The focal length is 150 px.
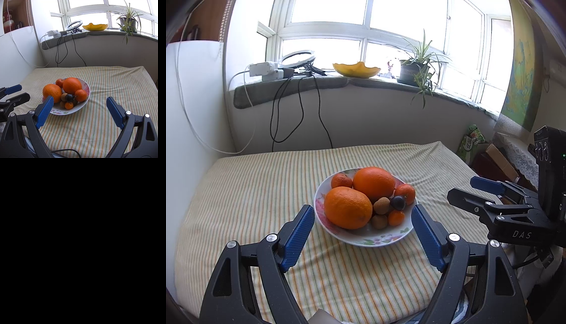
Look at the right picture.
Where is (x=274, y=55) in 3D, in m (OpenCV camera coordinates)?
(-0.663, -0.827, 0.786)

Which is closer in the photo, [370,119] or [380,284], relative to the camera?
[380,284]

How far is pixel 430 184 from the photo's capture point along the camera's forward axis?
0.348 m

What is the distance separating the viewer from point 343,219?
0.620ft

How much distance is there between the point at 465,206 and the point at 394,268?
0.135 metres

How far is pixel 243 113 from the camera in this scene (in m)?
0.397

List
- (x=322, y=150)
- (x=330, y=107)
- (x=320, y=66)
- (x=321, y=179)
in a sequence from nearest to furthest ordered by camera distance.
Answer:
(x=321, y=179) → (x=322, y=150) → (x=330, y=107) → (x=320, y=66)

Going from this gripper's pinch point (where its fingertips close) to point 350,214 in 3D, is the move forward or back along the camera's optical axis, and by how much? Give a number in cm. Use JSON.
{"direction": "forward", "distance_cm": 5.8}

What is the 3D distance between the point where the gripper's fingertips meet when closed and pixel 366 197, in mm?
83

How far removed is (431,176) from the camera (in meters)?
0.374

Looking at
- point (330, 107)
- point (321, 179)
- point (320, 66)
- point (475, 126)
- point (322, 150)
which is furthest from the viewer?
point (320, 66)

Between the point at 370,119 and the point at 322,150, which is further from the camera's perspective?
the point at 370,119

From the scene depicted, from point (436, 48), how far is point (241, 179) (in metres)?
1.787

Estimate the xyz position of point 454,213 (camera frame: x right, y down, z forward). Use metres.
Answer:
(0.196, 0.102, 0.275)

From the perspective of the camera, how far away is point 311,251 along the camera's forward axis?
19.0cm

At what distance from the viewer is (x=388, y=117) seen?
57.9 centimetres

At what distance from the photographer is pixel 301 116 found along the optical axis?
469mm

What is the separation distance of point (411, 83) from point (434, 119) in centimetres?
21.3

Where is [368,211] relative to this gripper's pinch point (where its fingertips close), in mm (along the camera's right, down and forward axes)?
(7, 28, 72)

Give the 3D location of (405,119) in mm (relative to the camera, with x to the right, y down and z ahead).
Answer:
(178, -191, 609)

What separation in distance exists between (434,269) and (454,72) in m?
1.869

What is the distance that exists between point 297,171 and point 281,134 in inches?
8.82

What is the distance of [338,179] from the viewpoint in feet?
0.838

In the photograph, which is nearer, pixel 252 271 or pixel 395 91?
pixel 252 271

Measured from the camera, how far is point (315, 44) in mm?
883

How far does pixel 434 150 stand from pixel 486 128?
73.3cm

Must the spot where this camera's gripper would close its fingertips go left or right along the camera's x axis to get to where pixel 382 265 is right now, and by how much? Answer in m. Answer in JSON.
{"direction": "right", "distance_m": 0.028}
